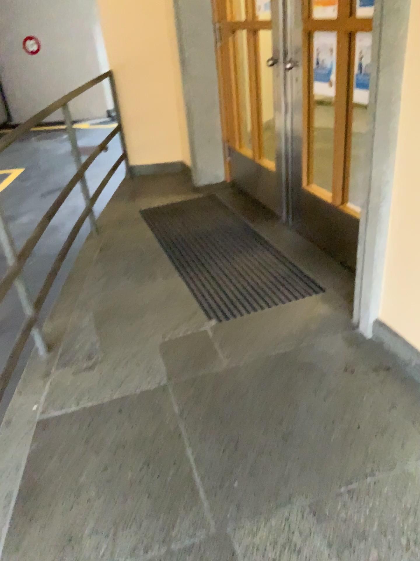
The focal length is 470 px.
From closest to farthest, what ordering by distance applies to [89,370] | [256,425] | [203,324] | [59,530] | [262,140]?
[59,530] → [256,425] → [89,370] → [203,324] → [262,140]

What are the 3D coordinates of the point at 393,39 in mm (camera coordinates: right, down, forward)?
(600, -762, 1517)

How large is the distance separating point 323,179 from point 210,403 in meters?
2.58

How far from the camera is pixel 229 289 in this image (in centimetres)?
253

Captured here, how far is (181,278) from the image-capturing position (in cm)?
268

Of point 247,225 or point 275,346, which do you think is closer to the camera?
point 275,346

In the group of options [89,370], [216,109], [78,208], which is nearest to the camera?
[89,370]

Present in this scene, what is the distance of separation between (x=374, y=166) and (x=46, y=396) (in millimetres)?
1589

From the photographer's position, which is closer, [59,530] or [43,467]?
[59,530]

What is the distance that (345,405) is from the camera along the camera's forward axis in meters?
1.74

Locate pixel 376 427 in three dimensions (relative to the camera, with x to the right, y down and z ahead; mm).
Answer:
(585, 534, 1633)

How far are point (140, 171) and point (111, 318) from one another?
95.6 inches

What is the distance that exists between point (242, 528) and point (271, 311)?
1.12m

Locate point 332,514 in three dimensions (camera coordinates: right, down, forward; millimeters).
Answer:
(363, 706, 1374)

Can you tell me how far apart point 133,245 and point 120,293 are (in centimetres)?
62

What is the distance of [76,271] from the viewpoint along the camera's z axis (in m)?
2.90

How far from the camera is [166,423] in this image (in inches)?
69.1

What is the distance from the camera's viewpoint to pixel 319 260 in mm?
2715

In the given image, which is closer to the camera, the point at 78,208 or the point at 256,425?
the point at 256,425

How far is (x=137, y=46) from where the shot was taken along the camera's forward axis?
13.2 feet

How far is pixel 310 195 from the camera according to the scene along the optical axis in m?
2.83

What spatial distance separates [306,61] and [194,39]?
1391mm

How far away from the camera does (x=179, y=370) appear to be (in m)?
2.01
